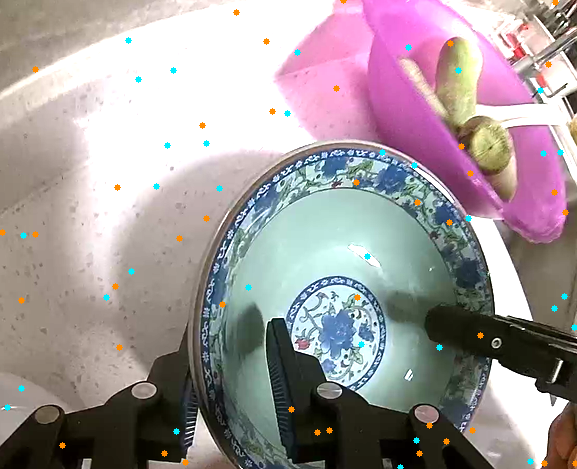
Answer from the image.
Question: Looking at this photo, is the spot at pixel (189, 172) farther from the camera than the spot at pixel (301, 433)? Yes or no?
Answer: yes

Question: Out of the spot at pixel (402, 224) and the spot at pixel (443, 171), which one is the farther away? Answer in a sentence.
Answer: The spot at pixel (443, 171) is further away.

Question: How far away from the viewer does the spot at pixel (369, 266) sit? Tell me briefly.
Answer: Depth: 6.2 inches.

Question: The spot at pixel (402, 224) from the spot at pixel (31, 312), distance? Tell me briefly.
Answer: Approximately 7.8 inches.

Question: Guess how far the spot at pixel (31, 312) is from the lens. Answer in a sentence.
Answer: I'd estimate 4.9 inches.

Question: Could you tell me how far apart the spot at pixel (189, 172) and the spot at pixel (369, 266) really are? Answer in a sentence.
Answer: The distance is about 4.6 inches.

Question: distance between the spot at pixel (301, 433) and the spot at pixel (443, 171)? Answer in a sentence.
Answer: I get 6.7 inches.

